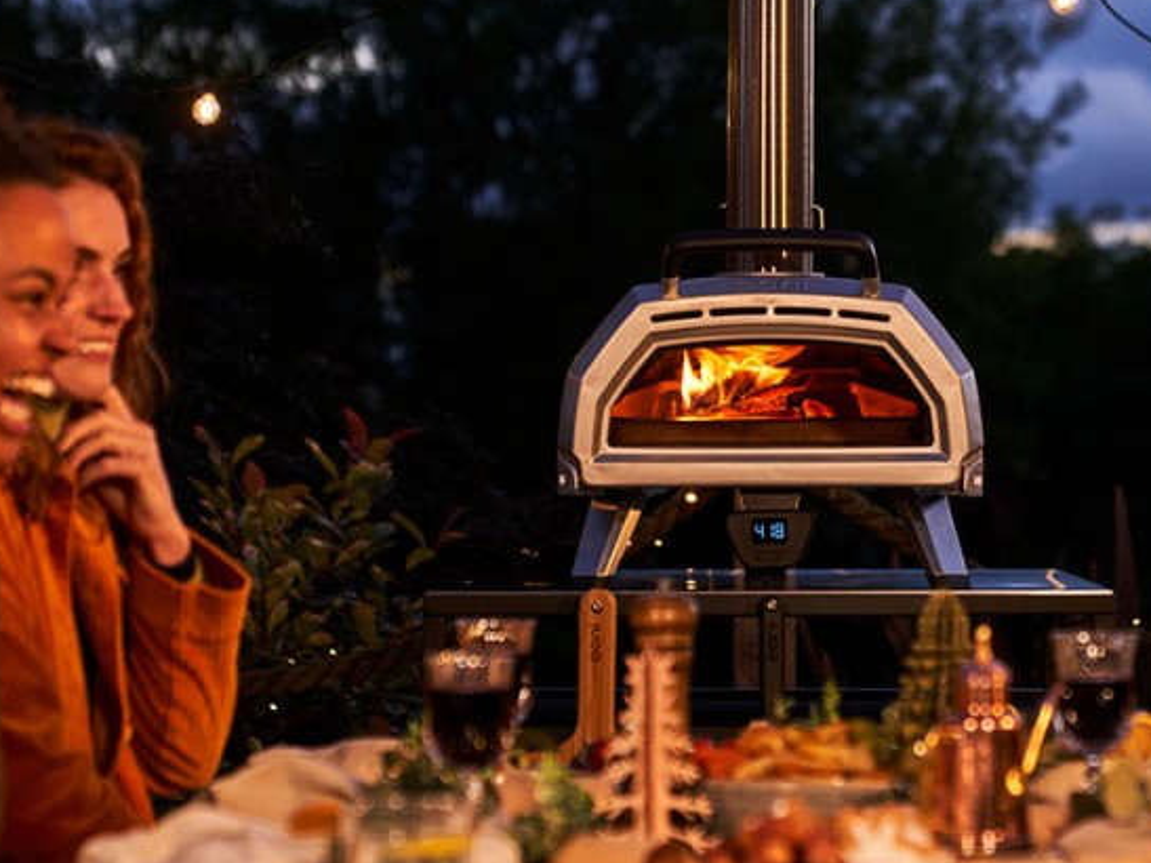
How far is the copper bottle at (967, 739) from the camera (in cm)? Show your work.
Edge pixels: (980, 624), (984, 857)
Actual span ≈ 20.3 cm
Apparent span = √((984 - 980)² + (857 - 624)²) = 233 px
Focal length ≈ 2770 px
Distance from the camera = focal length × actual span / apparent span = 2770 × 20.3 / 233 = 241.3 cm
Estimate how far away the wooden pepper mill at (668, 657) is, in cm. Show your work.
Edge pixels: (680, 593), (680, 729)
Actual span ≈ 12.5 cm
Apparent span = 729 - 593 = 136 px
Distance from the camera = focal length × actual span / apparent span = 2770 × 12.5 / 136 = 254.6 cm
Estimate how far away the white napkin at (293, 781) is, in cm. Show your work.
Edge pixels: (215, 804), (399, 745)
Actual span ≈ 18.1 cm
Apparent span = √((399 - 215)² + (804 - 745)²) = 193 px
Distance from the camera = focal length × actual span / apparent span = 2770 × 18.1 / 193 = 259.8 cm
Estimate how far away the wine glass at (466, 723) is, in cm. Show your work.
Edge pixels: (478, 644), (478, 802)
Actual span ≈ 15.0 cm
Apparent span = 802 - 644 = 158 px
Distance from the camera = focal length × actual span / apparent span = 2770 × 15.0 / 158 = 263.0 cm
